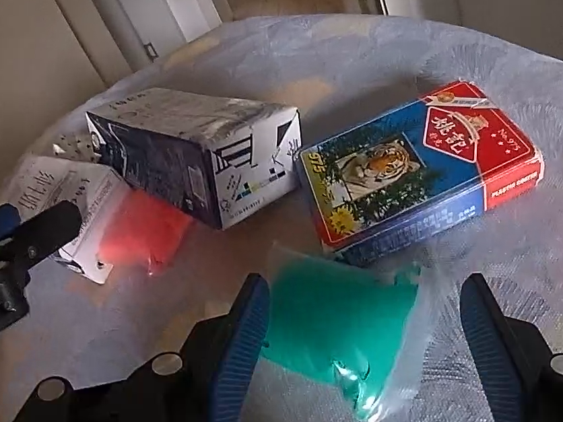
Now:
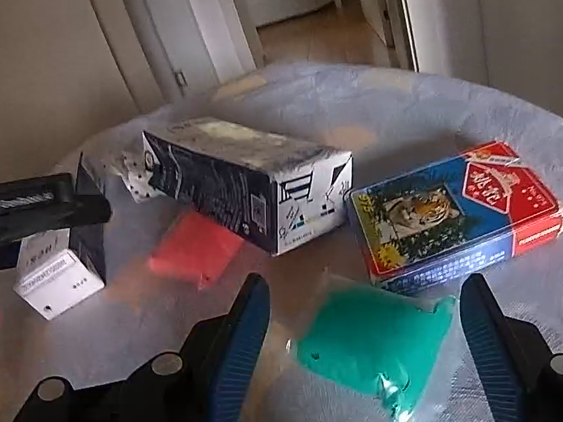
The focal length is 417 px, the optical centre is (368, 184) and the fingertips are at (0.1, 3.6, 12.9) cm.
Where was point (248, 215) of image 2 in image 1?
[189, 189]
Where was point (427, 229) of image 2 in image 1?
[384, 186]
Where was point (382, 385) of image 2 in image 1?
[339, 373]
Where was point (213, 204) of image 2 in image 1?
[157, 181]
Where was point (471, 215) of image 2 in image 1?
[433, 167]
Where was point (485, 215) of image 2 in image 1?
[450, 166]
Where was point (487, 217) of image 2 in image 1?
[453, 168]
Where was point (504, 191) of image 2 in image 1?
[471, 137]
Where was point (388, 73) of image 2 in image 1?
[345, 19]
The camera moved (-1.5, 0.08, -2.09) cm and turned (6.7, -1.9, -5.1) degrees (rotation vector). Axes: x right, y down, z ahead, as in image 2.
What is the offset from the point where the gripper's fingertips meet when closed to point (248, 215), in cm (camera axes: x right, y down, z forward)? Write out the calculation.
Match in image 1: (189, 189)
Lens distortion: too large to triangulate
Depth by eye ≈ 18.9 cm
Right of the camera ≈ -5.7 cm
Down from the camera ≈ 1.5 cm
Offset = (right, down, depth) - fingertips = (-5.7, 1.5, 18.9) - (0.1, 3.6, 12.9) = (-5.8, -2.1, 6.0) cm
Between the fingers? no
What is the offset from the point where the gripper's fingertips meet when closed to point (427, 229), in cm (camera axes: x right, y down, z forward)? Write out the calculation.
Match in image 1: (384, 186)
Lens distortion: small
With the camera's turn undone = (384, 186) rotated by (-6.7, 1.9, 5.1) degrees = (396, 237)
Shift in x = 396 - 427 = -31 px
Pixels from centre = 396 - 368 = 28 px
Depth = (focal length × move right - pixels from centre × move ahead) / shift = (417 × (-1.5) - 28 × (-2.09)) / (-31) = (-625.5 - (-58.52)) / (-31) = -566.98 / (-31) = 18.3 cm
Right of the camera = (x - centre x) × depth / focal length = (427 - 368) × 18.3 / 417 = 2.6 cm
Down from the camera = (y - centre y) × depth / focal length = (229 - 184) × 18.3 / 417 = 2.0 cm
Offset = (right, down, depth) - fingertips = (2.6, 2.0, 18.3) - (0.1, 3.6, 12.9) = (2.5, -1.6, 5.4) cm
Between the fingers? no
